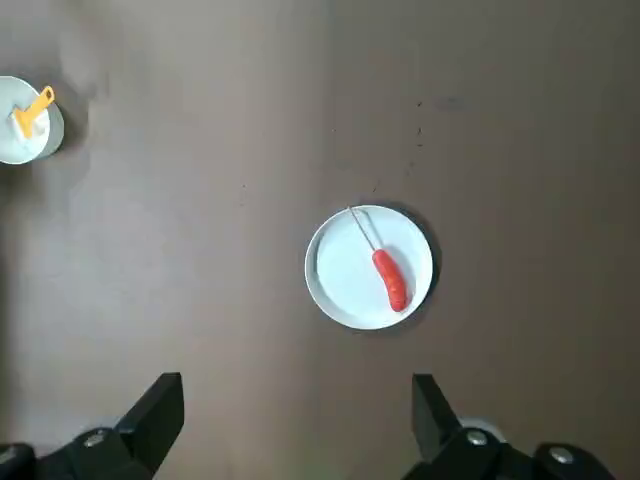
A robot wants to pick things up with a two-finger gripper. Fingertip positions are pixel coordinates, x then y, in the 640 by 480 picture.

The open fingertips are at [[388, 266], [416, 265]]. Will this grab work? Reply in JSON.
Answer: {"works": false, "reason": "too_narrow"}

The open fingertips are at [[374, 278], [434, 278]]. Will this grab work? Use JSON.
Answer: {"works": true}

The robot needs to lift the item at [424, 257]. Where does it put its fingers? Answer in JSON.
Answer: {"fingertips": [[371, 267], [434, 258]]}

